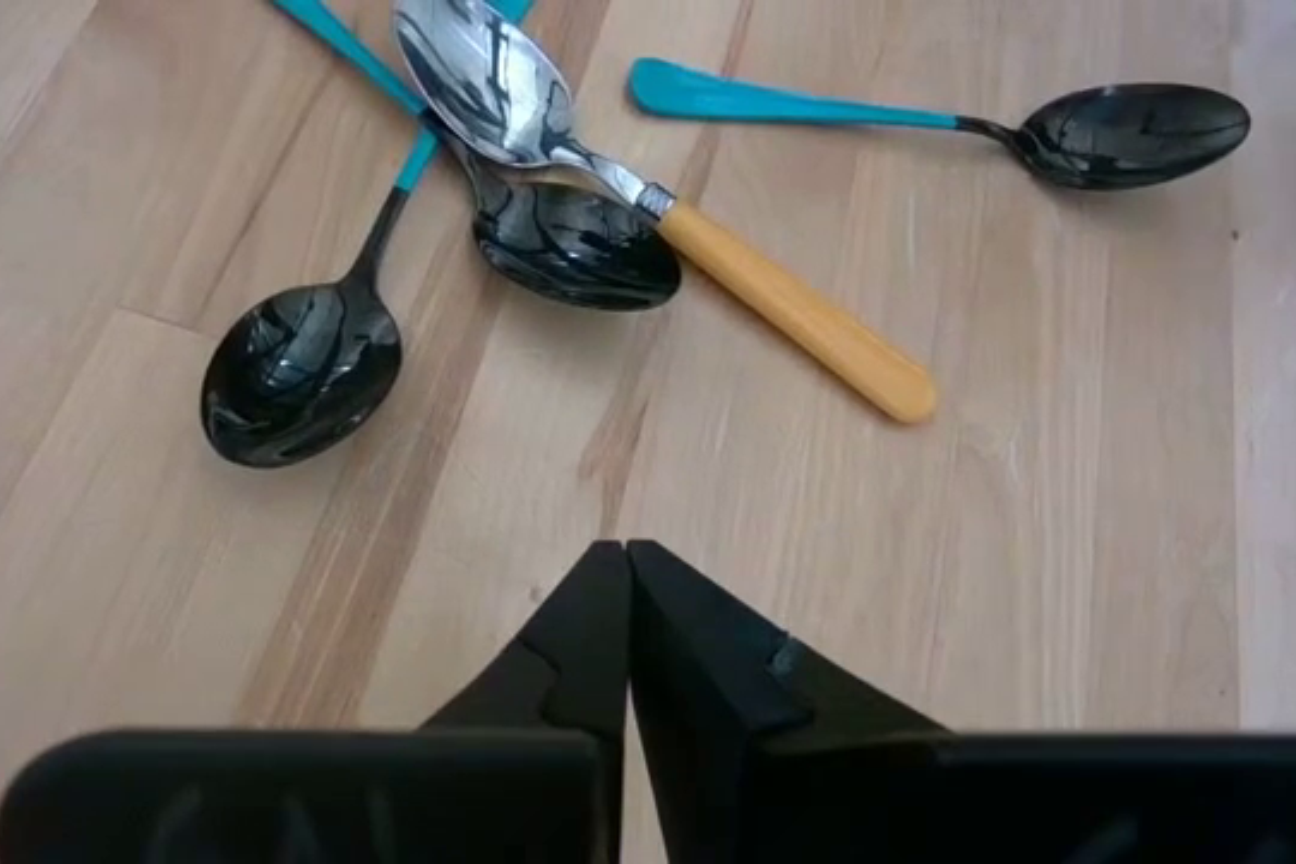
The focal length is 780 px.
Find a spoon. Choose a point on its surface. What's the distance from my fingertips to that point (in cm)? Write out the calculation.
Where the fingertips would meet: at (620, 568), depth: about 10.9 cm
Spoon: at (1122, 135), depth: about 25.0 cm
Ahead = object depth - fingertip depth = 25.0 - 10.9 = 14.1 cm
Right of the fingertips: about 17.6 cm
Down from the fingertips: about -11.6 cm
Straight-line distance = sqrt(ahead^2 + right^2 + down^2) = sqrt(14.1^2 + 17.6^2 + (-11.6)^2) = 25.4 cm
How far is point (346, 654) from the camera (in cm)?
18.3
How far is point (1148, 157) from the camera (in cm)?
24.6
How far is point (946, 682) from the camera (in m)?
0.205
